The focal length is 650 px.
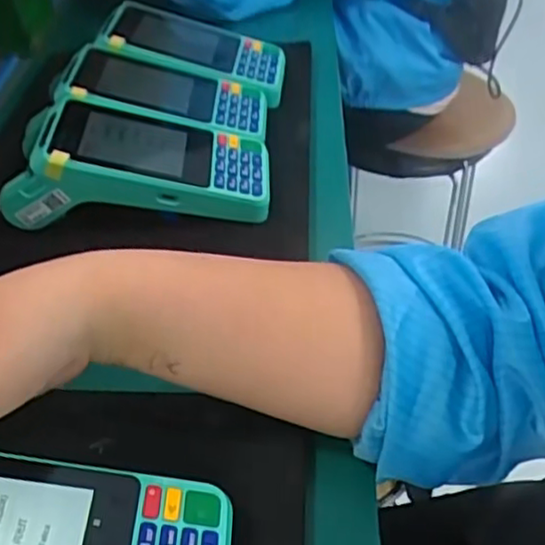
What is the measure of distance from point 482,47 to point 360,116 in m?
0.22

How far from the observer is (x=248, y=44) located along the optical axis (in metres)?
0.59

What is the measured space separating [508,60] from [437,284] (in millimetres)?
962

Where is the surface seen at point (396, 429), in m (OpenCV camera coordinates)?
(0.053, 0.067, 0.280)

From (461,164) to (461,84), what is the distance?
0.13 m

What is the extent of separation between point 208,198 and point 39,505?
22.5cm

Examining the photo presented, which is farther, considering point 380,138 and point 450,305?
point 380,138

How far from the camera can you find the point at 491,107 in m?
1.16

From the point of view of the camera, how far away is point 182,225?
0.43 metres

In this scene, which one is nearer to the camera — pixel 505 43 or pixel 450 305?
pixel 450 305

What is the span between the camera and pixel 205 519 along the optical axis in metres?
0.27

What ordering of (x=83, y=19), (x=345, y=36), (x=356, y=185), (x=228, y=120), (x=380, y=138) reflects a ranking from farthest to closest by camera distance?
1. (x=356, y=185)
2. (x=380, y=138)
3. (x=345, y=36)
4. (x=83, y=19)
5. (x=228, y=120)

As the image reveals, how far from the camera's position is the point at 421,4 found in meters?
1.01

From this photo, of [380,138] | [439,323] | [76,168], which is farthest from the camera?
[380,138]

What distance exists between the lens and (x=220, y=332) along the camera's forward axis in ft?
0.91

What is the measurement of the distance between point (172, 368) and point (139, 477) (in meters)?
0.05

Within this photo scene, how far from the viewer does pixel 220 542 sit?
263mm

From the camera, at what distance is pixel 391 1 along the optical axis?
102.0 cm

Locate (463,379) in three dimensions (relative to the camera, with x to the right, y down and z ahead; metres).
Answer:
(0.084, 0.047, 0.288)

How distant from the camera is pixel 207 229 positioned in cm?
43.7

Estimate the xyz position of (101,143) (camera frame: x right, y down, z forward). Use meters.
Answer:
(-0.111, -0.084, 0.424)

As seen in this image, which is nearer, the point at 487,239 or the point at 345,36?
the point at 487,239

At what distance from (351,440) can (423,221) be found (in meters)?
1.42
